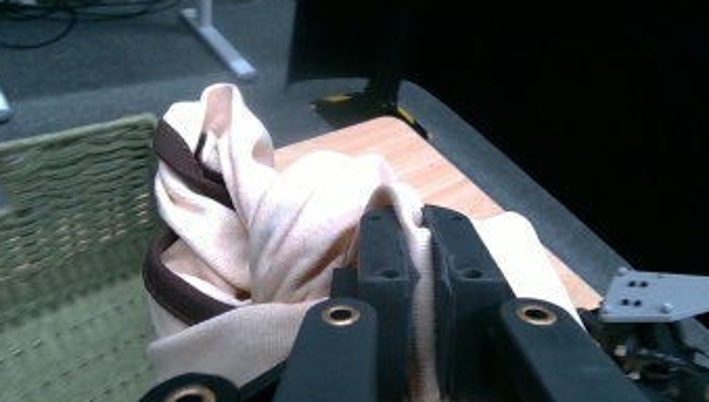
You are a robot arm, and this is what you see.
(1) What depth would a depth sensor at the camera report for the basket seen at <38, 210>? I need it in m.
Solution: The depth is 0.299 m.
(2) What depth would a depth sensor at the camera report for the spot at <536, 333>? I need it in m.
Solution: The depth is 0.067 m.
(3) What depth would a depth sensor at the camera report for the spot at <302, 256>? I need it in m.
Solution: The depth is 0.129 m.
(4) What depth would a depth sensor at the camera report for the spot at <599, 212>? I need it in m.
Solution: The depth is 1.393 m.
